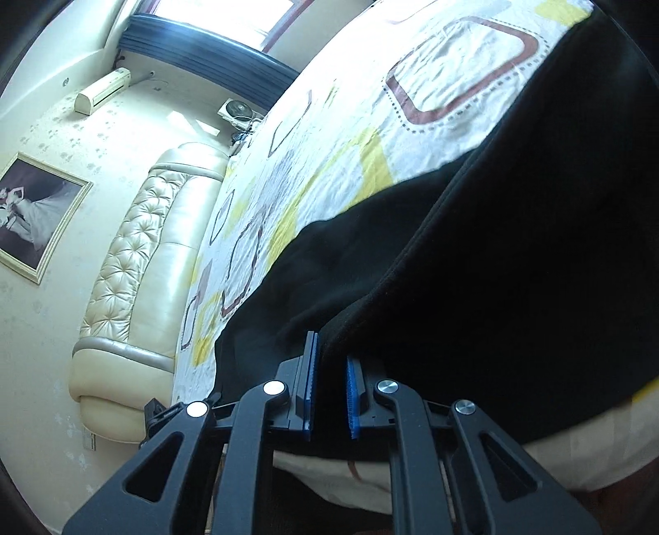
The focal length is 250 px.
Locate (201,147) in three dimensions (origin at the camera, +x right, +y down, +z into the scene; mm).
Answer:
(-1007, -991, 1578)

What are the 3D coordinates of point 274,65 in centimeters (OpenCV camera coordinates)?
(-62.5, -227.4, 197.4)

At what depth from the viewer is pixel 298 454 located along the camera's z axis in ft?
0.66

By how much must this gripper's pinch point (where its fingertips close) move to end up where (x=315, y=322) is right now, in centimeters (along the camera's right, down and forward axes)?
(-1.5, 0.5, 8.5)

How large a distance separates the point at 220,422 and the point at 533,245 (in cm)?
15.3

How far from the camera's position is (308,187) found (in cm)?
37.6

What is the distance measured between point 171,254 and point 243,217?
0.73 metres

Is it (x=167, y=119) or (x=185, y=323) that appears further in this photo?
(x=167, y=119)

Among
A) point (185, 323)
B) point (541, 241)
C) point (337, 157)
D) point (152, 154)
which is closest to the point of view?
point (541, 241)

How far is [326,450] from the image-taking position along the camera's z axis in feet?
0.55

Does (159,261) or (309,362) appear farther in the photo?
(159,261)

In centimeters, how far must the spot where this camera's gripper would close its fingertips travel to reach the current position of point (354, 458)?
10.7

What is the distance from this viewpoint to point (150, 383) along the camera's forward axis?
0.79m

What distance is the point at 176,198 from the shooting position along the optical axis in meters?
1.29

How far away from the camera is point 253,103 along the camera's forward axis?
7.665 ft

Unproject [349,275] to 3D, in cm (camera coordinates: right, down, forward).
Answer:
(1.4, 0.0, 21.0)

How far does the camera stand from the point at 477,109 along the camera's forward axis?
0.524 feet

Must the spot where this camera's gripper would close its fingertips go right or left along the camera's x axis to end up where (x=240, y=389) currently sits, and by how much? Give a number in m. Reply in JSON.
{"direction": "left", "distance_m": 0.118}

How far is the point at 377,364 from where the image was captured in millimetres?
93

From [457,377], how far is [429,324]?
0.03 meters

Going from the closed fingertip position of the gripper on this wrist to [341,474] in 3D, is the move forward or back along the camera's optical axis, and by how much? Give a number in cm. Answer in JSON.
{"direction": "forward", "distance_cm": 3.2}

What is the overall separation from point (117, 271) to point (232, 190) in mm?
735

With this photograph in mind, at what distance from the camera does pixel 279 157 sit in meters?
0.61

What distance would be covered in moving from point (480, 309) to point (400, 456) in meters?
0.09

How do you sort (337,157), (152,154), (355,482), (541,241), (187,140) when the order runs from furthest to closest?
(187,140)
(152,154)
(337,157)
(355,482)
(541,241)

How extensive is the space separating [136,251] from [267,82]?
7.660 ft

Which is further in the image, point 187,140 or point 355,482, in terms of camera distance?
point 187,140
